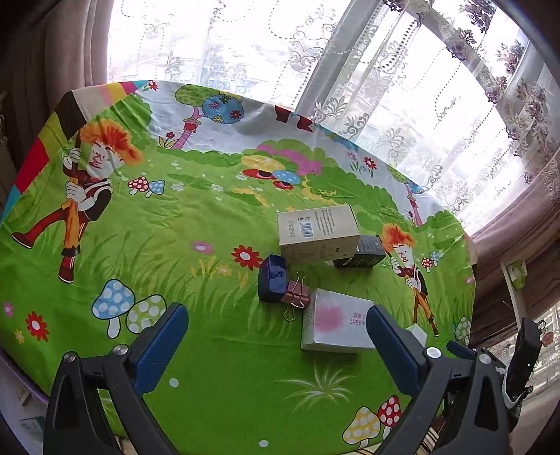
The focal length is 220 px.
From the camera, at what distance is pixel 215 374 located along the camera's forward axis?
180 mm

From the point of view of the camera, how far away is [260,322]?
0.23 meters

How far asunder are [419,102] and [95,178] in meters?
0.75

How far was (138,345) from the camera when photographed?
6.6 centimetres

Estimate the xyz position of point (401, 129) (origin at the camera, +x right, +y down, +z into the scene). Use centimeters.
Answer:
(35.4, -31.7, 47.1)

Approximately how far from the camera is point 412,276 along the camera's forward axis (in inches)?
14.69

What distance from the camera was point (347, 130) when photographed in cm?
49.9

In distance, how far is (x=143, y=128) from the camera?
31.4cm

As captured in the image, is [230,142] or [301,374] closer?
[301,374]

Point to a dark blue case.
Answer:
(273, 284)

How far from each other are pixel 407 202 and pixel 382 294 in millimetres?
330

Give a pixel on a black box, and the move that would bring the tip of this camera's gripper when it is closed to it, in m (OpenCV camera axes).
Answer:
(364,252), offset (0.128, -0.020, 0.165)

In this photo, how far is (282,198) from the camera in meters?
0.36

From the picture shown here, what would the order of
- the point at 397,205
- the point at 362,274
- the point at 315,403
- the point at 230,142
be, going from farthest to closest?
1. the point at 397,205
2. the point at 230,142
3. the point at 362,274
4. the point at 315,403

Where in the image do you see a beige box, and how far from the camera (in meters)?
[318, 234], 0.245 meters

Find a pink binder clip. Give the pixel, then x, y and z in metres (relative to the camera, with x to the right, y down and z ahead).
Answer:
(298, 298), at (0.025, 0.065, 0.243)

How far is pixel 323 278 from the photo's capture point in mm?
295

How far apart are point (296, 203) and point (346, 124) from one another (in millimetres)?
310

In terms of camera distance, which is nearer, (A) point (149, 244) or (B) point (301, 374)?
(B) point (301, 374)

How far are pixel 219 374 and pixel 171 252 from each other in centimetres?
14.9

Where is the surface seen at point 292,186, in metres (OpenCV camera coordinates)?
(0.031, -0.104, 0.393)

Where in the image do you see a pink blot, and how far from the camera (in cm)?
(335, 325), 22.0 cm
